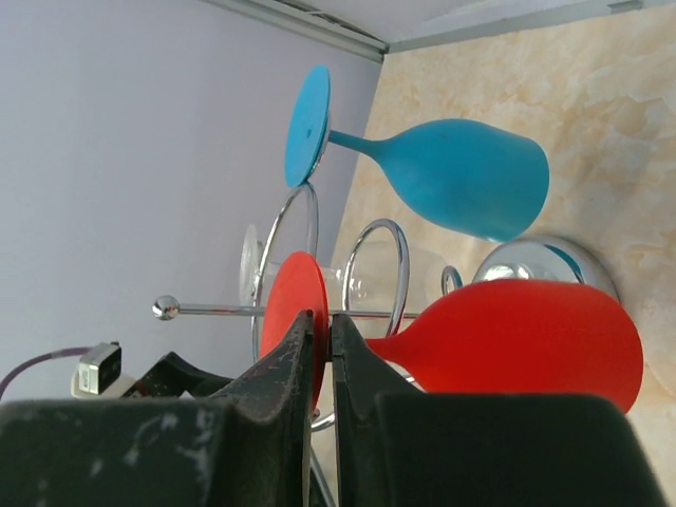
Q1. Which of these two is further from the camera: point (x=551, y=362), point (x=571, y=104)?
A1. Point (x=571, y=104)

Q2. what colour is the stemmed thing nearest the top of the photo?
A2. bright blue

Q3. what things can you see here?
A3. red and blue wine glasses, clear glassware, a metal rack, a black gripper

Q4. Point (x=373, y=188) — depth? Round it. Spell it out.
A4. Twenty-six inches

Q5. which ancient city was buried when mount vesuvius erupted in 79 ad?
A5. pompeii was buried by the eruption, along with nearby towns like herculaneum.

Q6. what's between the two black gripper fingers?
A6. the stem of the red wine glass is between the gripper fingers.

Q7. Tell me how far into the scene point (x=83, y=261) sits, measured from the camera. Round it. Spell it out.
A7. Twenty-seven inches

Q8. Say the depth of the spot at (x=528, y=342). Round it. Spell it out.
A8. Six inches

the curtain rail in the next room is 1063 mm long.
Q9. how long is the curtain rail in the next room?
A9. 1063 mm

